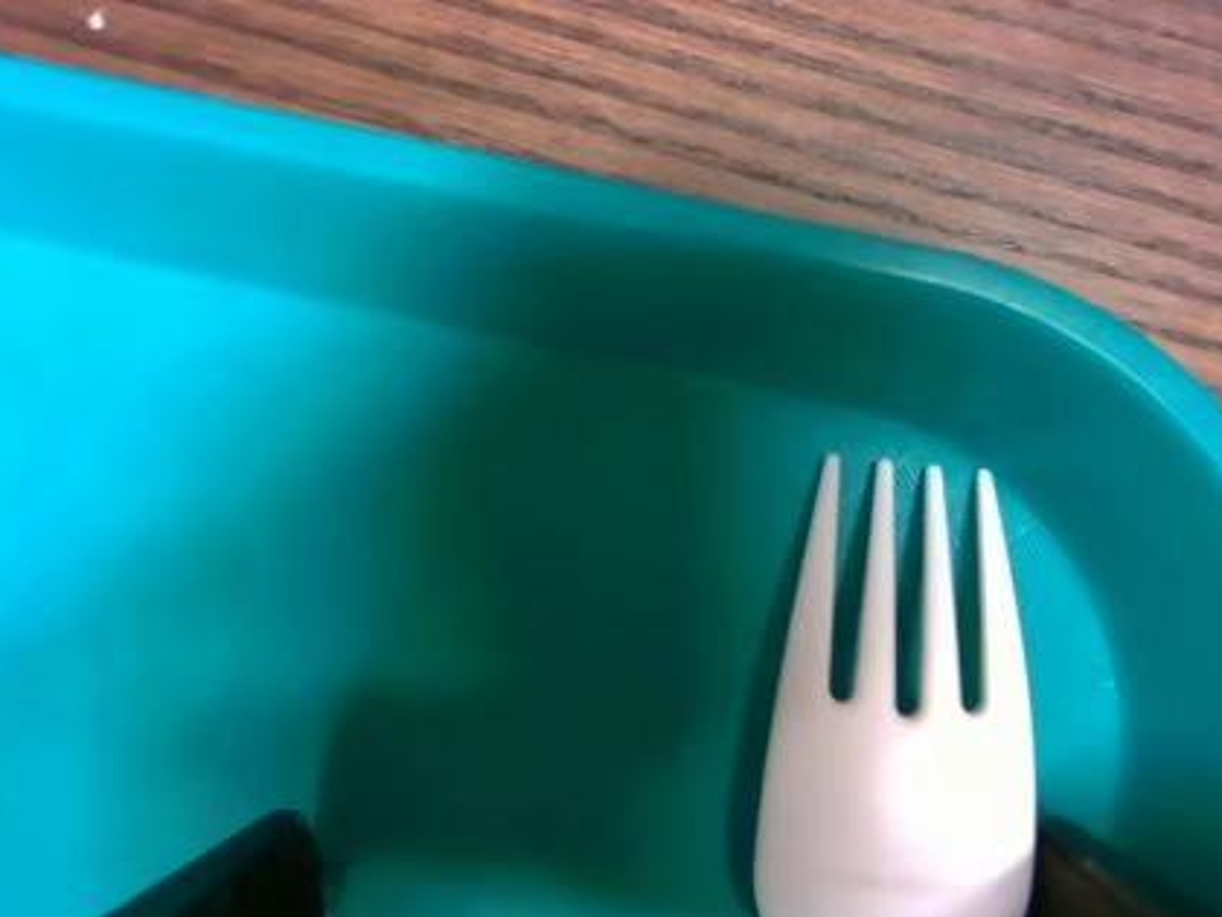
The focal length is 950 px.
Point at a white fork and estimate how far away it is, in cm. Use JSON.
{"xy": [894, 825], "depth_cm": 8.7}
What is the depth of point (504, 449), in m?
0.098
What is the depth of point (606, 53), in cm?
9.8
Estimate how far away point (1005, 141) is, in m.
0.097
